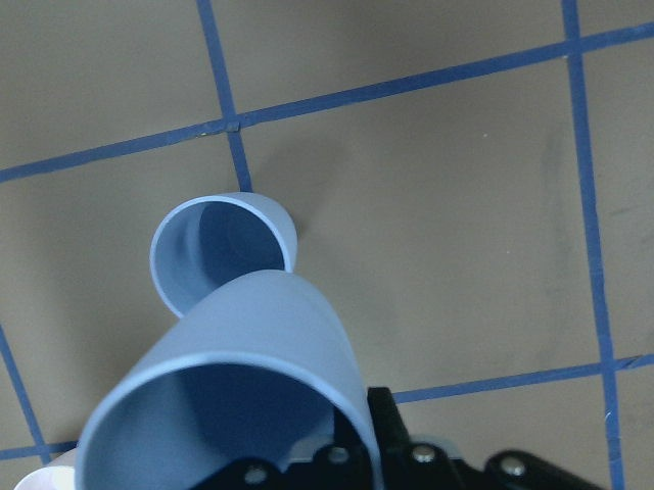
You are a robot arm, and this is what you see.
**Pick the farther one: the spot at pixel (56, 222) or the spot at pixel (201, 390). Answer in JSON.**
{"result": "spot at pixel (56, 222)"}

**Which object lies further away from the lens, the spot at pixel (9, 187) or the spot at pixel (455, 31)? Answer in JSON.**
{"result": "spot at pixel (9, 187)"}

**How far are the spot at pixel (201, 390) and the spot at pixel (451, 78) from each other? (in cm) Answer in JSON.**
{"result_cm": 26.0}

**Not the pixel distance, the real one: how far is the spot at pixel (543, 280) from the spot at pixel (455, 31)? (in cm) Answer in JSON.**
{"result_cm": 18.9}

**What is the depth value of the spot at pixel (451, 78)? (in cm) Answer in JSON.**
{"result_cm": 32.8}

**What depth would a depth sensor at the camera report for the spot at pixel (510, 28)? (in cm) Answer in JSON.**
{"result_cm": 31.8}

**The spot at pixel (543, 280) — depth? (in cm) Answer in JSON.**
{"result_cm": 35.3}

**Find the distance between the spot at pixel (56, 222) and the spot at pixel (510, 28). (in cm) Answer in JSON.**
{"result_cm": 36.5}

